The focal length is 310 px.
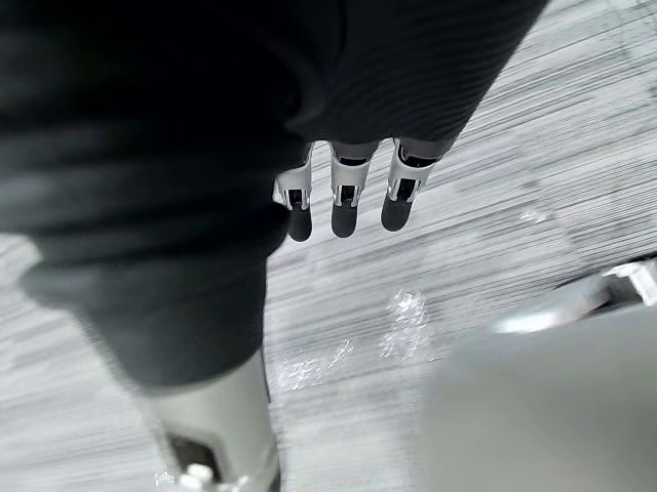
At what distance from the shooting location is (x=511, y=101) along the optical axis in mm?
520

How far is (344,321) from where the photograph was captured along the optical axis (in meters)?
0.511

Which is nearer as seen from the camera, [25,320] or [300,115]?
[300,115]

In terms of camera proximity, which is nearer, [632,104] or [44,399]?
[632,104]

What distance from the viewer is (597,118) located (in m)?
0.472

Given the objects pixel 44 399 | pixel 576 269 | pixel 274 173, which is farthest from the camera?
pixel 44 399

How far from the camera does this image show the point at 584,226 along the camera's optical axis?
0.442 m

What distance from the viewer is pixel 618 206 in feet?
1.426

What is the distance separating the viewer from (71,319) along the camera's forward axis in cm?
71.0

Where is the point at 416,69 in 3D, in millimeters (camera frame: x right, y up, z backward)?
(19, 38, -62)

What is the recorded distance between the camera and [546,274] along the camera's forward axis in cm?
44.1

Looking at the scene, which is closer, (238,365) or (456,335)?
(238,365)

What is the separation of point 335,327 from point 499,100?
47.5 cm

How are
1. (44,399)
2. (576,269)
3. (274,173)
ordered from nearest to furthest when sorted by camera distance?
(274,173)
(576,269)
(44,399)

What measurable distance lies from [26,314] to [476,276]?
102.0 centimetres

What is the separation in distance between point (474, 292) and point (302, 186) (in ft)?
1.319

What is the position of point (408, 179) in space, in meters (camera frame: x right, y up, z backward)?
(0.043, 0.039, -0.152)

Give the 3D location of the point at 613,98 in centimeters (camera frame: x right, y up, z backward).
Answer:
(45.4, 24.8, -47.2)

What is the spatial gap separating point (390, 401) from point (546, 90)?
1.834ft

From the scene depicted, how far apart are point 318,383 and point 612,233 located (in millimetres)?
477

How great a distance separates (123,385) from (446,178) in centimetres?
72.3

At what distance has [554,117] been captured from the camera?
492 millimetres

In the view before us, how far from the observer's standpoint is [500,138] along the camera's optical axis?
0.510 metres
